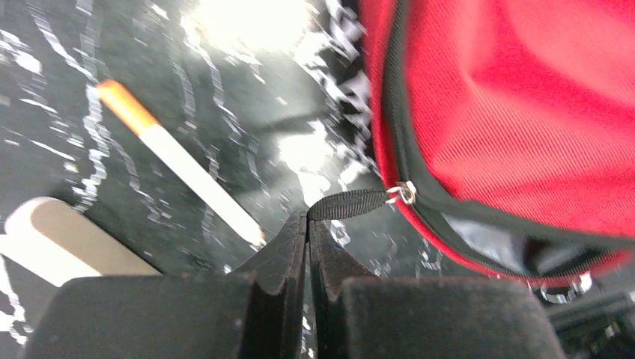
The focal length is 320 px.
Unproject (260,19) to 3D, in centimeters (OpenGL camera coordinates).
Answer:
(-2.8, 8.9, -17.5)

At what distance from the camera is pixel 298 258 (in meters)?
0.094

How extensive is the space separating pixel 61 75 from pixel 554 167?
23.7 centimetres

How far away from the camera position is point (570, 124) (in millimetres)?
129

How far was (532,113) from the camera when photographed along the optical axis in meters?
0.129

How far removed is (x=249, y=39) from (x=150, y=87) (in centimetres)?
6.0

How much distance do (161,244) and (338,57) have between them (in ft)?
0.528

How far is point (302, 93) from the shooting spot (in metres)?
0.194

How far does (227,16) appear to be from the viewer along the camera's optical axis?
17.1cm

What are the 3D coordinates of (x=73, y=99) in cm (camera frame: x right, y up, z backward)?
(-12.6, 4.4, -16.8)

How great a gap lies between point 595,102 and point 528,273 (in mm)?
94

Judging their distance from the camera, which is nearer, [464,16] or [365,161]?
[464,16]

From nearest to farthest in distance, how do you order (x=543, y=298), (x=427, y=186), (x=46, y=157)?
(x=427, y=186) → (x=46, y=157) → (x=543, y=298)

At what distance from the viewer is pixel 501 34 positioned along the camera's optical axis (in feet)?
0.430

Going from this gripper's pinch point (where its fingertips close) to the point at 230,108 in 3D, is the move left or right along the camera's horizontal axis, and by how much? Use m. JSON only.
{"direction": "left", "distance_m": 0.045}

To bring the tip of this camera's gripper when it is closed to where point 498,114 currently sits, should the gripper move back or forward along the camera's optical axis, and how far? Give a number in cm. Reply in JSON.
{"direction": "back", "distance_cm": 2.0}

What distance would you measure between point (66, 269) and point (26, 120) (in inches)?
3.19

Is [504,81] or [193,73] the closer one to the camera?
[504,81]

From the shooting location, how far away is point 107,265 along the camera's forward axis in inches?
7.10

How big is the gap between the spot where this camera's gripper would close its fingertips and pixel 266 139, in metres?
0.071

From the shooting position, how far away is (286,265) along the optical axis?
86mm

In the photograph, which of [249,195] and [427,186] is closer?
[427,186]

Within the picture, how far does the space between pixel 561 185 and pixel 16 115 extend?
263 mm

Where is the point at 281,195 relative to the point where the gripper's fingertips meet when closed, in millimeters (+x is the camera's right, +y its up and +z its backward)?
(-18, 9, -64)

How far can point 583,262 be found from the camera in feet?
0.541

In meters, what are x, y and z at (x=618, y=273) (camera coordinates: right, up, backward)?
(0.315, -0.093, -0.328)

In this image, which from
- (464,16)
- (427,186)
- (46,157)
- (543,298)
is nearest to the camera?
(464,16)
